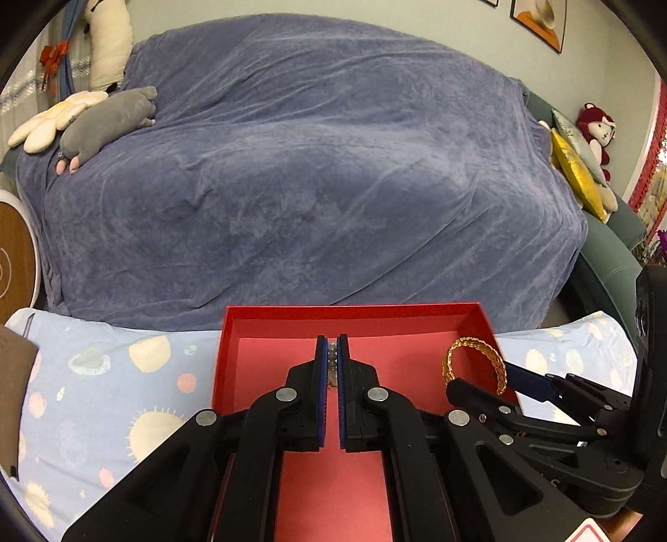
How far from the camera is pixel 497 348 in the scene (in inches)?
7.93

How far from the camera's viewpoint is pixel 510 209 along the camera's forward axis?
627mm

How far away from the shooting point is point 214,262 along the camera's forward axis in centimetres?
63.3

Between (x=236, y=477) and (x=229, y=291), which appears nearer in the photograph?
(x=236, y=477)

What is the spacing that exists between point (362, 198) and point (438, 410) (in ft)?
1.592

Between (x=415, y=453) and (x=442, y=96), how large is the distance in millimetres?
1163

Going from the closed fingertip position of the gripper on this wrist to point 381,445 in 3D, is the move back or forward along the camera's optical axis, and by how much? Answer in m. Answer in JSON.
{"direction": "back", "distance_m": 0.063}

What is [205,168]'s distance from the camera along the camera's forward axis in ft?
1.689

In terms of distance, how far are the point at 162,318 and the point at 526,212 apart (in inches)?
47.59

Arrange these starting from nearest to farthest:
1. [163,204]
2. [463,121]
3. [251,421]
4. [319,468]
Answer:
[251,421]
[319,468]
[163,204]
[463,121]

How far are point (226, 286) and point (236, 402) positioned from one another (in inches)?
21.02

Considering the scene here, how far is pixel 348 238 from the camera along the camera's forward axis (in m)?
0.620

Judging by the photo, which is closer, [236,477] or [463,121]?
[236,477]

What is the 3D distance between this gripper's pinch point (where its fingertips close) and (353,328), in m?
0.108

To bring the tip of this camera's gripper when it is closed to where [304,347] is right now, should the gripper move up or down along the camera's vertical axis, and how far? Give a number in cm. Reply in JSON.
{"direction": "down", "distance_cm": 2.8}

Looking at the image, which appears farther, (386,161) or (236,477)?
(386,161)

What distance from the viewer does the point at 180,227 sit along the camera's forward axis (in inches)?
22.35

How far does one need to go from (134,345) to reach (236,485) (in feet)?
0.791

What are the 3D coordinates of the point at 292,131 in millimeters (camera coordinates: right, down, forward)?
(-121, -422, 638)

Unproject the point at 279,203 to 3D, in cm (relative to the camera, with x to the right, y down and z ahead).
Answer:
(-12.8, -17.6, 56.3)

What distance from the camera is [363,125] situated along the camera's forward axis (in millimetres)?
740

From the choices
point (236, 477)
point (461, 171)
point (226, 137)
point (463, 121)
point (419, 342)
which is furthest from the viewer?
point (463, 121)

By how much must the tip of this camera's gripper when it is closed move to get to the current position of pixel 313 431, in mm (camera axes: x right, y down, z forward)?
(-6, 11, -62)

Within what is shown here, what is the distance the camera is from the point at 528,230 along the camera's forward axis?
660 millimetres

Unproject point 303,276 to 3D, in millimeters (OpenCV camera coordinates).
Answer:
(-81, -10, 663)

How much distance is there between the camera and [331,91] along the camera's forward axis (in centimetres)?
72.4

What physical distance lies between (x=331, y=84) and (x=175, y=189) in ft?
2.074
